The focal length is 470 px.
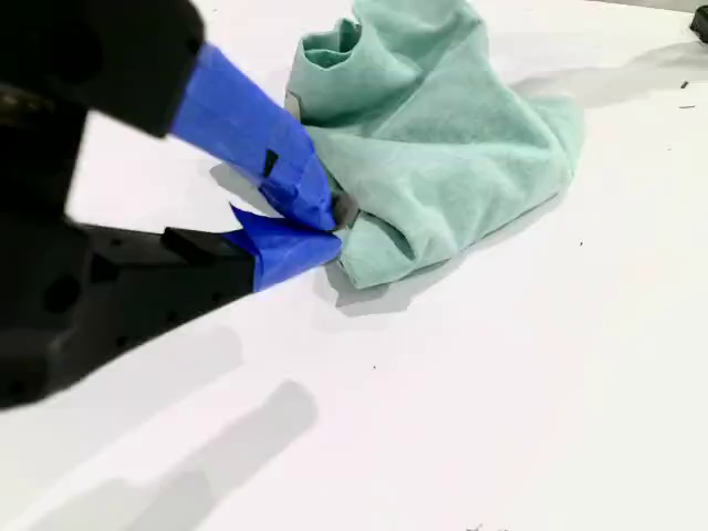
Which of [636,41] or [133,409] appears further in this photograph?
[636,41]

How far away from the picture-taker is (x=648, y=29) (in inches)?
17.10

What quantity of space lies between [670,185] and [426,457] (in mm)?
198

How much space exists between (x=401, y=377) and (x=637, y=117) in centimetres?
25.2

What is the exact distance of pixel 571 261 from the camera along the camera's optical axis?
0.201m

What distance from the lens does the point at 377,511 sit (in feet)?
0.416

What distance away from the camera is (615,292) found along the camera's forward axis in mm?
186

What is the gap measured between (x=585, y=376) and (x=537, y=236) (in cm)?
7.7

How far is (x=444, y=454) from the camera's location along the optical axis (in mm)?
138

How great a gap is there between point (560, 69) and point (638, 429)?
1.038 ft

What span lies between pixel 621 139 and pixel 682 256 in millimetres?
109

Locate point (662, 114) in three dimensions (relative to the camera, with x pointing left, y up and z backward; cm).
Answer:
(-17.7, 9.7, -30.5)

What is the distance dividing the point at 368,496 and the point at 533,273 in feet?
0.369

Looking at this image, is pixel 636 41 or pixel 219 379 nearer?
pixel 219 379

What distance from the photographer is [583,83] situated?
1.135 ft

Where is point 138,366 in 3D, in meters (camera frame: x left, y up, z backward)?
(0.078, -0.040, -0.158)

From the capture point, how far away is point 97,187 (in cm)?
24.2

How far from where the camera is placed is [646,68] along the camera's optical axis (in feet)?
1.192

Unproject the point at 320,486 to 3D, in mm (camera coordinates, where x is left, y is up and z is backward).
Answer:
(16, -69, -131)

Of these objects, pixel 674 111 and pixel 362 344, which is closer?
pixel 362 344

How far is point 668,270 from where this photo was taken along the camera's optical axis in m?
0.196
